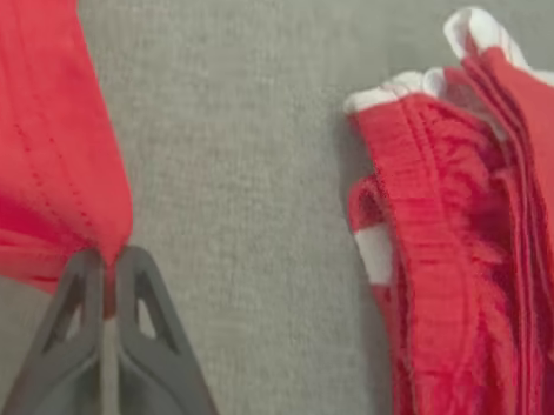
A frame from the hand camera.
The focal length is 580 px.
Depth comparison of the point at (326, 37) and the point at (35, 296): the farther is the point at (326, 37).
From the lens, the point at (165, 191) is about 173 millimetres away.
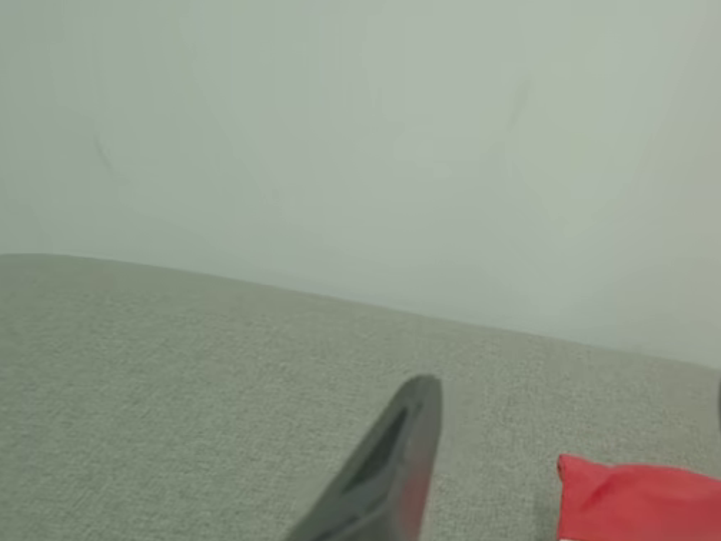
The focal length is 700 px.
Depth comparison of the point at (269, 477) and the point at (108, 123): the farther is the point at (108, 123).
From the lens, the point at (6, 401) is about 344 millimetres away.
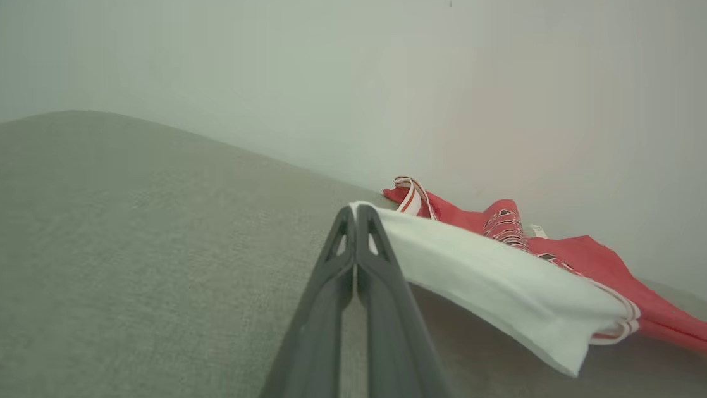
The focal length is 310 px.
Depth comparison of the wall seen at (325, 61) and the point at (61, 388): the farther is the wall seen at (325, 61).
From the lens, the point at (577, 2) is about 428 millimetres away.
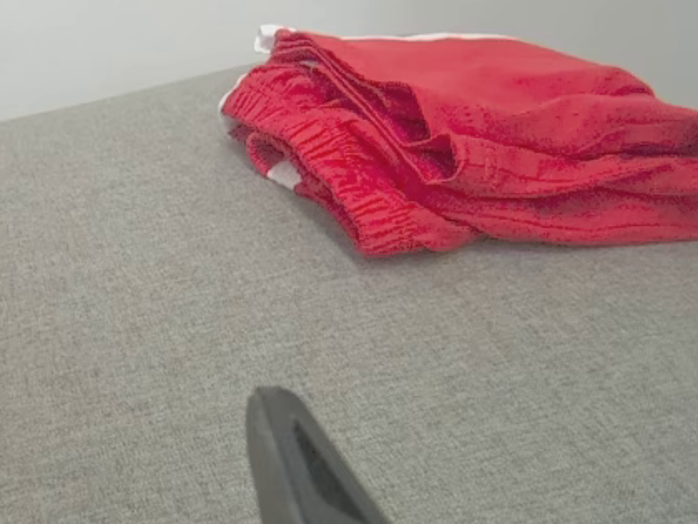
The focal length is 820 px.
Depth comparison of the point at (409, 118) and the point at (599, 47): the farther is the point at (599, 47).
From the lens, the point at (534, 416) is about 237 millimetres away.
